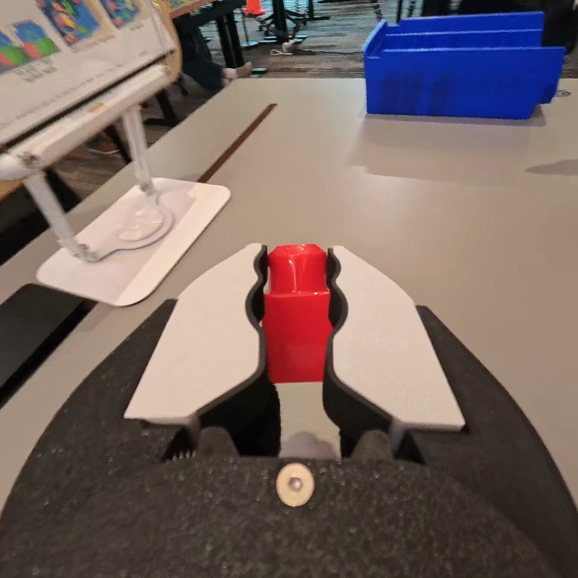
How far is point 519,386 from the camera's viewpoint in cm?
23.7

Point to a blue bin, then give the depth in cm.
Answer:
(456, 79), 46.4 cm

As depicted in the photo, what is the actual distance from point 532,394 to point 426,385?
0.230 meters

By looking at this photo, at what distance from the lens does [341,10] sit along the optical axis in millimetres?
4282

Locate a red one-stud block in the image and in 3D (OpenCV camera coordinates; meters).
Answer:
(296, 318), at (0.004, 0.012, 0.137)

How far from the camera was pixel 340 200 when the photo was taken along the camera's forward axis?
40.7 centimetres

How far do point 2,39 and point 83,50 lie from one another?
6.4cm

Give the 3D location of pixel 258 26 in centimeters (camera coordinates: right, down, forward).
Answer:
(-43.2, -376.3, 421.8)

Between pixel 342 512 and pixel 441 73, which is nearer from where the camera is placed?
pixel 342 512

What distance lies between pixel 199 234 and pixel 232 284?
31.6cm

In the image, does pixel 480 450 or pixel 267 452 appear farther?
pixel 267 452

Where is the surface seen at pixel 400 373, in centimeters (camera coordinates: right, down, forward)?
(2.7, 1.9, 7.3)

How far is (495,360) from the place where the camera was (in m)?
0.252

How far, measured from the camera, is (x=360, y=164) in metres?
0.457

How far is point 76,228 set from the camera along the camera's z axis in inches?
17.30

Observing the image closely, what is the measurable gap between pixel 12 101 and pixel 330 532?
329 mm

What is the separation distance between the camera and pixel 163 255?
14.83 inches

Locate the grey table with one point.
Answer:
(448,262)

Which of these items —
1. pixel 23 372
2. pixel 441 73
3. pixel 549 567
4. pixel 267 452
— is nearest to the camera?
pixel 549 567

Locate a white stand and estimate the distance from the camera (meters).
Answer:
(137, 234), 0.398 meters

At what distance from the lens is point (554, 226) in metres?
0.330
